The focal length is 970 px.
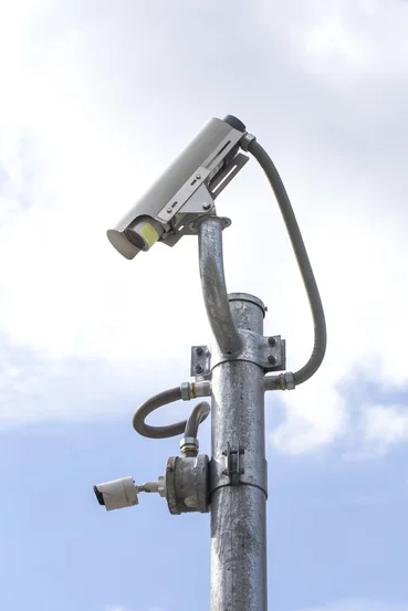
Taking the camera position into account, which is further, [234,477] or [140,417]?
[140,417]

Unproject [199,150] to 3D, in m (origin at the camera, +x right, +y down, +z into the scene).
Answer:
(-0.02, -0.73, 4.58)

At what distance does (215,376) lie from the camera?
13.7 ft

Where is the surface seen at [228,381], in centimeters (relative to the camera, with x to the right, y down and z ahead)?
(10, 32, 411)

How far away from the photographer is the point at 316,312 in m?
4.37

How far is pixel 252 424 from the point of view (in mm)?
3986

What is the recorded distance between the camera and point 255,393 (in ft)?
13.4

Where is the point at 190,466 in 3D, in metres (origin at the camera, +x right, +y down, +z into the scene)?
(-0.05, 0.65, 3.92)

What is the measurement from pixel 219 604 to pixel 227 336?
1100 mm

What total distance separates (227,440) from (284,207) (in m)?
1.19

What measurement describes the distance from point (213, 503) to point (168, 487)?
20cm

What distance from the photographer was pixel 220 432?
399cm

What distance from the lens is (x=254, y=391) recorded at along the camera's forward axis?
13.5 feet

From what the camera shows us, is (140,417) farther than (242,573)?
Yes

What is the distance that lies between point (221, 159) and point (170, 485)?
62.5 inches

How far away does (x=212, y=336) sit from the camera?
4.17 meters

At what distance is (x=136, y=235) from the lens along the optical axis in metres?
4.36

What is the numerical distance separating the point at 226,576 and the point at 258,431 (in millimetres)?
628

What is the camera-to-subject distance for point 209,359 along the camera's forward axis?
4.32 meters

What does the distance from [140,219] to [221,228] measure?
1.21 feet
